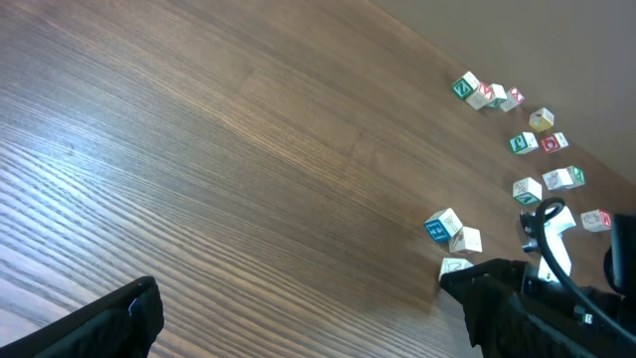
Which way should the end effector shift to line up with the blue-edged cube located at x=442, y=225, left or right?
Right
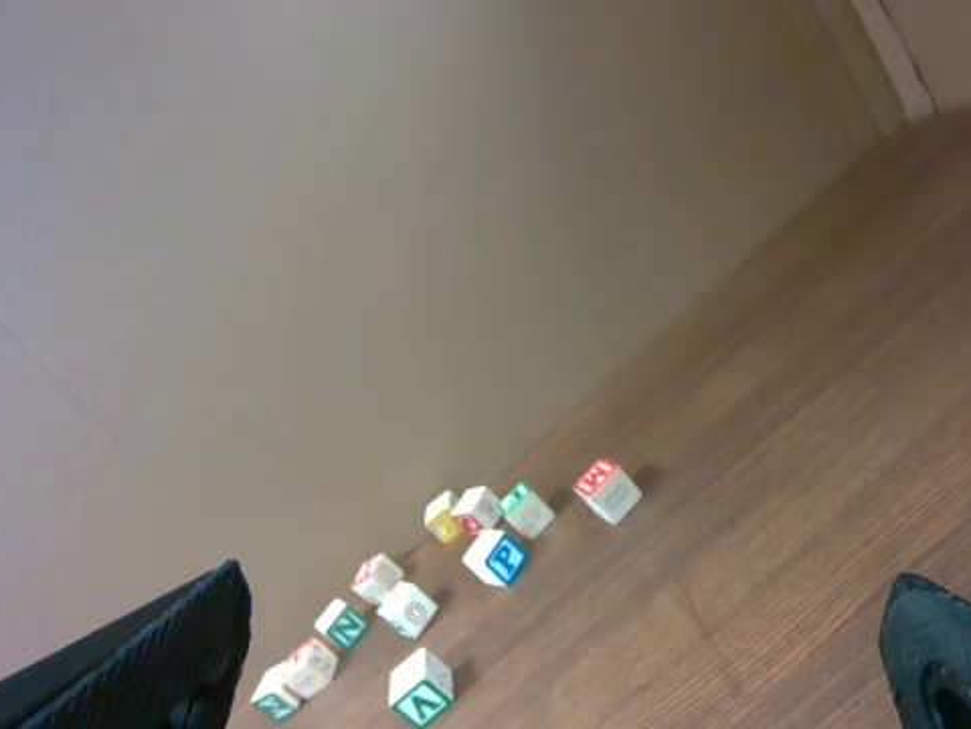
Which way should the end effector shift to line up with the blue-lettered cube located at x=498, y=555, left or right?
Left
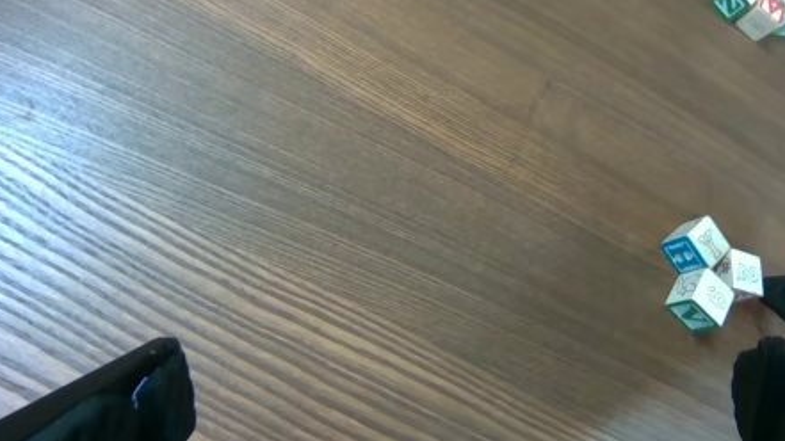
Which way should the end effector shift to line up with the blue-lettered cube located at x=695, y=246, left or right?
Right
